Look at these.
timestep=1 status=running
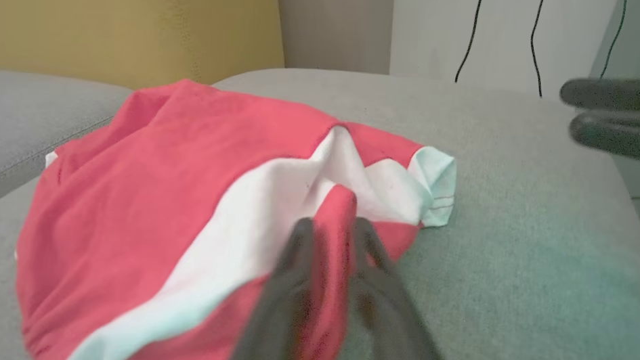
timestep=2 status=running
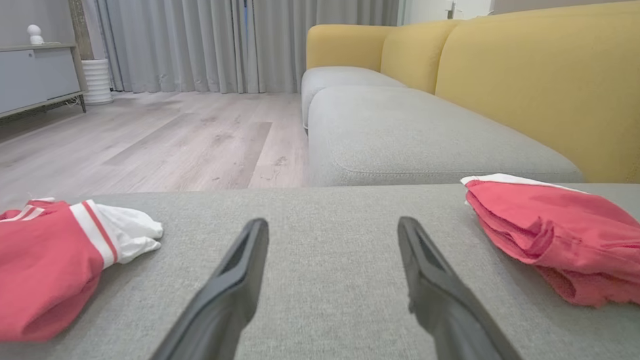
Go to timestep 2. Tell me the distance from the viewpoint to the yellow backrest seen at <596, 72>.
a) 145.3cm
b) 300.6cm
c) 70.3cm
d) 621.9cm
c
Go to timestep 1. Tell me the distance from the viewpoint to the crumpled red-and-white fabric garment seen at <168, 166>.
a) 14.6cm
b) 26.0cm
a
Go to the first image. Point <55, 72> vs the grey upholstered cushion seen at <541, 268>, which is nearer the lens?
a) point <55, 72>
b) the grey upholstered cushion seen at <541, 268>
b
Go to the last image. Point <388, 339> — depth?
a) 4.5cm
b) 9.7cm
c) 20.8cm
c
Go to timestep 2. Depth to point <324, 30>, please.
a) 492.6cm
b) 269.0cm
b
